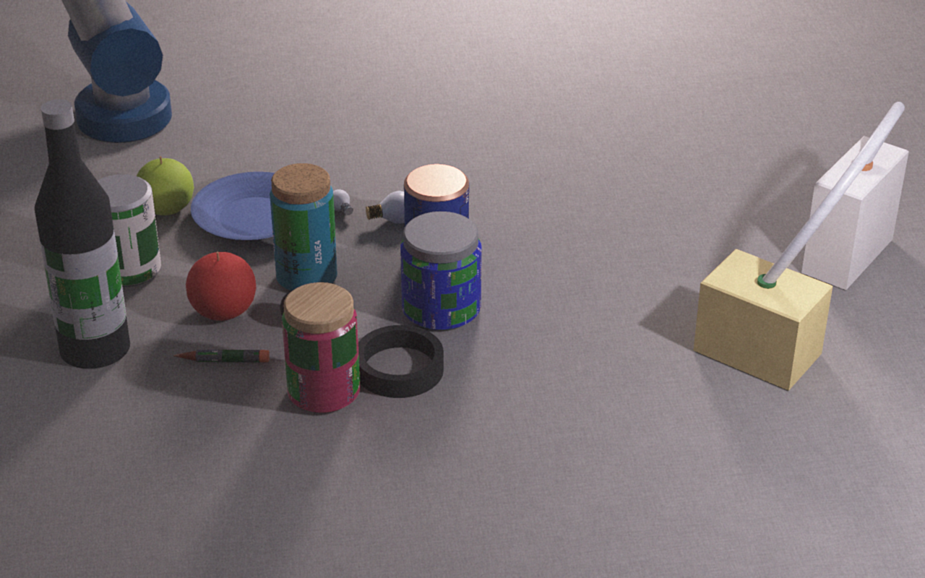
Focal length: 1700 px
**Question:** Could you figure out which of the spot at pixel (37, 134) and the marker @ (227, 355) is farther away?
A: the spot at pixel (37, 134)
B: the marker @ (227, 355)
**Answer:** A

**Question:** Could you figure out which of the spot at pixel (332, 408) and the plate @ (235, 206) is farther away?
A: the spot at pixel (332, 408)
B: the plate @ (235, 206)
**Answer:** B

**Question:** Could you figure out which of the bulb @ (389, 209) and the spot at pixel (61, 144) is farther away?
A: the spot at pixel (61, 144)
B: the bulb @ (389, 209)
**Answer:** B

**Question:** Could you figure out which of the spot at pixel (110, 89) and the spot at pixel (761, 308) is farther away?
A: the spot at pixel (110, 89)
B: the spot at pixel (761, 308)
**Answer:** A

